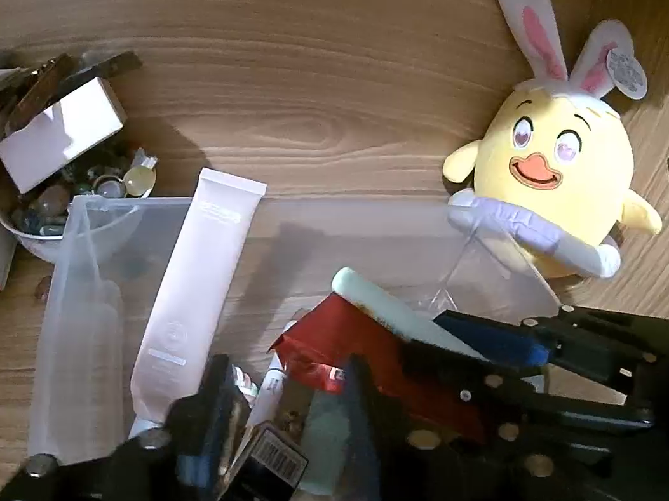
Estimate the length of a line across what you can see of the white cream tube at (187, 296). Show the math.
True size ~ 3.0 cm
Opposite edges: (160, 287), (222, 308)
Apparent size = sqrt((222 - 160)**2 + (308 - 287)**2) = 65 px
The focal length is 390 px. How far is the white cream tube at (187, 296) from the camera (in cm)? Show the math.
Distance from the camera = focal length * true size / apparent size = 390 * 3.0 / 65 = 18.0 cm
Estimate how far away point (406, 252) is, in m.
0.253
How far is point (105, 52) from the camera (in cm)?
21.3
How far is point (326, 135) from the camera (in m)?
0.315
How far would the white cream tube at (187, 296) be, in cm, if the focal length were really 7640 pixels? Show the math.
Distance from the camera = focal length * true size / apparent size = 7640 * 3.0 / 65 = 352.6 cm
